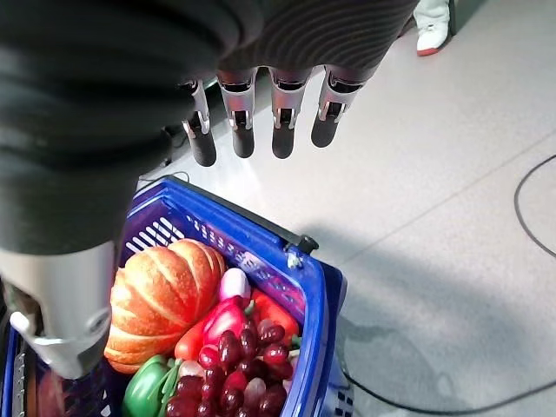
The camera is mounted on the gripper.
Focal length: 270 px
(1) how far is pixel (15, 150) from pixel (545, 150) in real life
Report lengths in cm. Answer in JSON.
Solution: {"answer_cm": 98.8}
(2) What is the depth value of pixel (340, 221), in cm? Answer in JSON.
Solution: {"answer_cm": 84.1}
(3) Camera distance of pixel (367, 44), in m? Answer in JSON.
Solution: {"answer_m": 0.078}
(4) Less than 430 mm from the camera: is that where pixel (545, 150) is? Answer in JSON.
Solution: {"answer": false}
